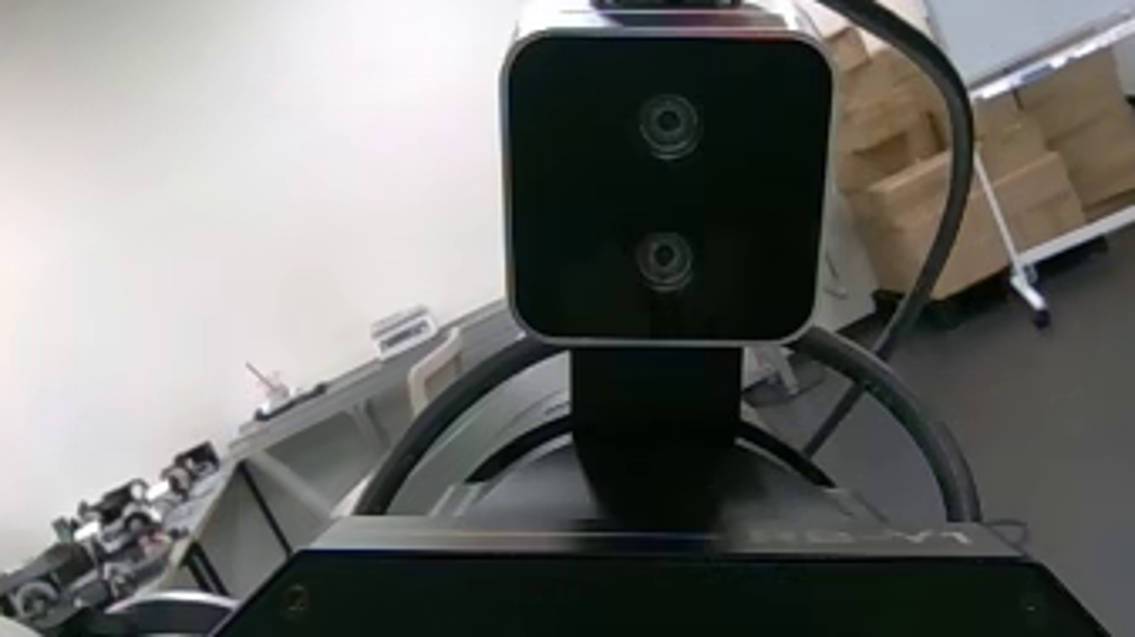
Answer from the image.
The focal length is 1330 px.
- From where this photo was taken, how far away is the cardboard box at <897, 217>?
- 4.642 m
